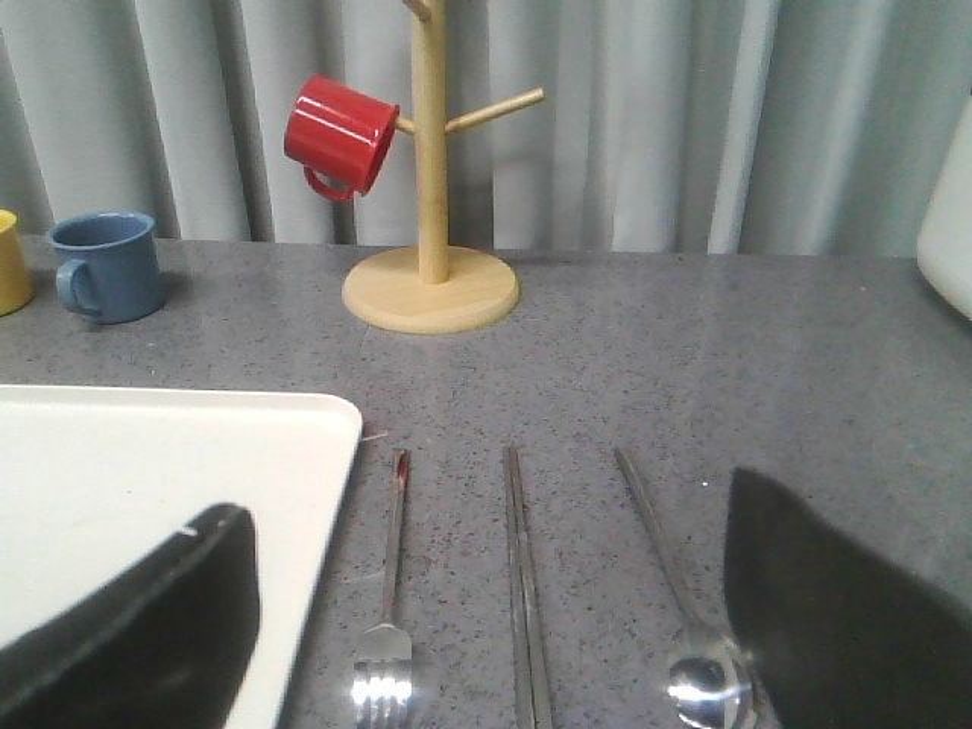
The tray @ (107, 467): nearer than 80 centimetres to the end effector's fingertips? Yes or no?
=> yes
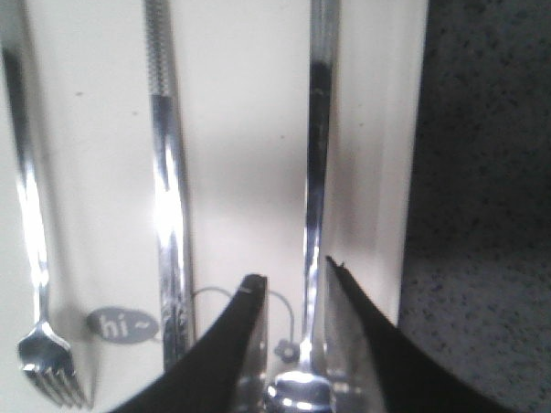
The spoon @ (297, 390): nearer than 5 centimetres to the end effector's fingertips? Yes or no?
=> no
